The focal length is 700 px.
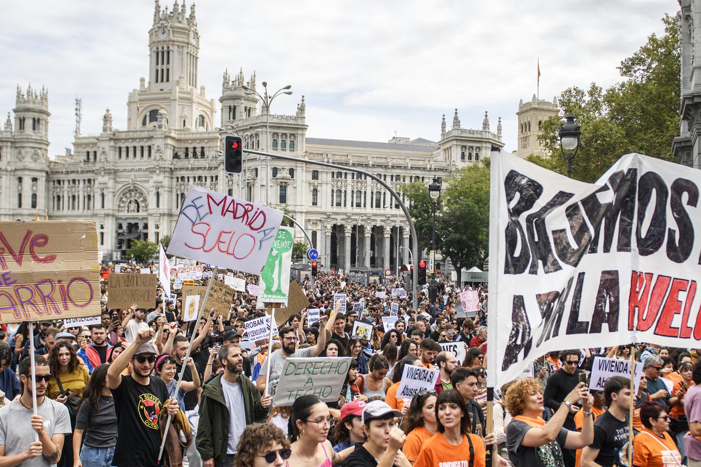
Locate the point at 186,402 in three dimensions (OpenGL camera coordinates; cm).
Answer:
(-219, -228, -936)

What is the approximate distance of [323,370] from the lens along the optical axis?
5.99 m

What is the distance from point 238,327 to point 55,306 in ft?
26.8

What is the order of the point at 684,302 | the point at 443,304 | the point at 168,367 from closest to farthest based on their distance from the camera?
the point at 684,302 < the point at 168,367 < the point at 443,304

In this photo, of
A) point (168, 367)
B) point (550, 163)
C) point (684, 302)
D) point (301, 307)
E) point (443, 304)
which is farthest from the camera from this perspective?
point (550, 163)

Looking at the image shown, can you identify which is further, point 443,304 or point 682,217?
point 443,304

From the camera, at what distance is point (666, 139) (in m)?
31.4

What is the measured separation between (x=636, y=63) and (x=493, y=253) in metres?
33.4

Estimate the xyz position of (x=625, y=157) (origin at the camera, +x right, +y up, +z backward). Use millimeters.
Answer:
(1996, 547, -5004)

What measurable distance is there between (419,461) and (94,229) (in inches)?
132

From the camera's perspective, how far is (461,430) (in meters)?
4.74

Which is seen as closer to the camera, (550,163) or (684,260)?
(684,260)

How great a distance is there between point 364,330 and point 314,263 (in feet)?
105

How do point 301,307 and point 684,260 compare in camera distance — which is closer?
point 684,260

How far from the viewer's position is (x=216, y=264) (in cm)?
692

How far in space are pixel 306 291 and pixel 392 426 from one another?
27.6 metres

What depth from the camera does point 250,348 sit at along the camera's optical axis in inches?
401

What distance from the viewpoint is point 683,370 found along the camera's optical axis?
8815mm

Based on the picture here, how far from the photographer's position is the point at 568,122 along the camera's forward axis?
16.2m

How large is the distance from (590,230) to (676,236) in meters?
0.77

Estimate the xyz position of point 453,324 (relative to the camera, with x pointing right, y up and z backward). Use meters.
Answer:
(2.40, -2.12, -16.10)

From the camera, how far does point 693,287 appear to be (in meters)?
5.16

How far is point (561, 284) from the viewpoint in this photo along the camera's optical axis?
15.3ft
